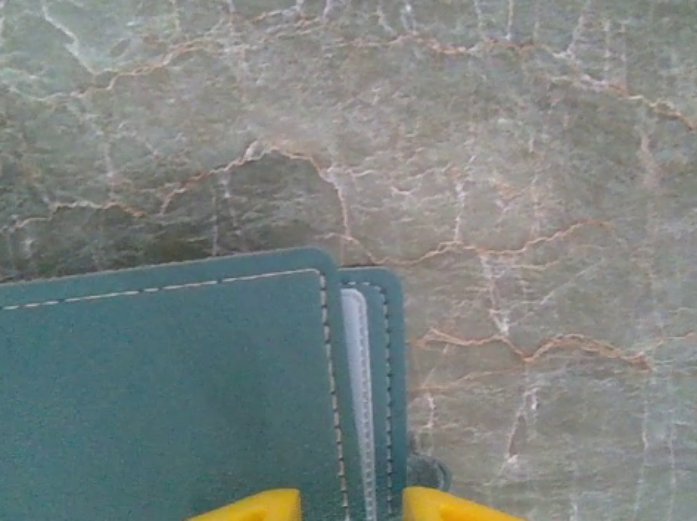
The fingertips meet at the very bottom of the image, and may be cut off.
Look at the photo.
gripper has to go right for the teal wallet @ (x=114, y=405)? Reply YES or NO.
NO
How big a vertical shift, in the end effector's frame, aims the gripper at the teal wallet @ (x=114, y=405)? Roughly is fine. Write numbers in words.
Two centimetres up
